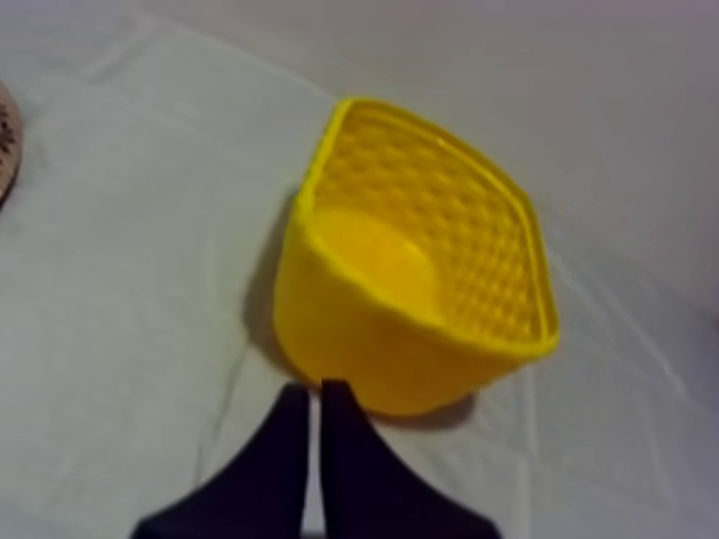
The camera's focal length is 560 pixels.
What is the distance between the camera and the spot at pixel [513, 80]?
I'd estimate 60.3 centimetres.
Guess how far the spot at pixel [68, 55] is from the lens.
Roughly 47.0 centimetres from the viewpoint.
Which is the far one, the spot at pixel [563, 76] or the spot at pixel [554, 364]?
That's the spot at pixel [563, 76].
What depth does the camera see the spot at pixel [666, 339] at?
Maybe 63.3 centimetres.
The spot at pixel [513, 281] — depth?
The camera is 40.8 centimetres from the spot at pixel [513, 281].
